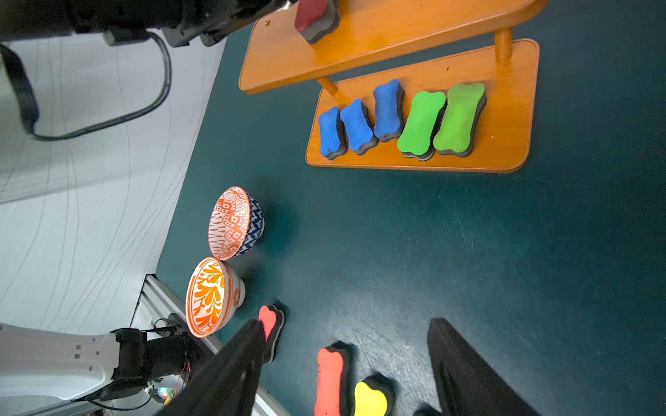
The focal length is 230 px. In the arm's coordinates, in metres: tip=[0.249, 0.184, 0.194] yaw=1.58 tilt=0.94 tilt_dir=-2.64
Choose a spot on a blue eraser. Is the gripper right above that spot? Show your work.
Blue eraser: at (364, 140)
Where the gripper would land: (439, 311)
Error right in the picture ≈ -0.064 m
Error up in the picture ≈ 0.194 m
Picture right, in the arm's axes = (cos(yaw), sin(yaw)) = (cos(1.58), sin(1.58)) = (-0.009, 1.000)
Picture up, in the arm's axes = (-sin(yaw), cos(yaw)) = (-1.000, -0.009)
Move = error right × picture right + error up × picture up = -0.064 × (-0.009, 1.000) + 0.194 × (-1.000, -0.009) = (-0.193, -0.066) m
Target = tip + move = (0.249, 0.184) + (-0.193, -0.066) = (0.056, 0.118) m
Length of the move = √((-0.193)² + (-0.066)²) = 0.204 m
Lined up (within 0.02 m)? 0.204 ≥ 0.02, so no
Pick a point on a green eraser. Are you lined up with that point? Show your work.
Green eraser: at (454, 137)
Where the gripper would land: (439, 311)
Error right in the picture ≈ 0.040 m
Error up in the picture ≈ 0.161 m
Picture right, in the arm's axes = (cos(yaw), sin(yaw)) = (cos(1.58), sin(1.58)) = (-0.009, 1.000)
Picture up, in the arm's axes = (-sin(yaw), cos(yaw)) = (-1.000, -0.009)
Move = error right × picture right + error up × picture up = 0.040 × (-0.009, 1.000) + 0.161 × (-1.000, -0.009) = (-0.161, 0.039) m
Target = tip + move = (0.249, 0.184) + (-0.161, 0.039) = (0.088, 0.223) m
Length of the move = √((-0.161)² + 0.039²) = 0.166 m
Lined up (within 0.02 m)? 0.166 ≥ 0.02, so no
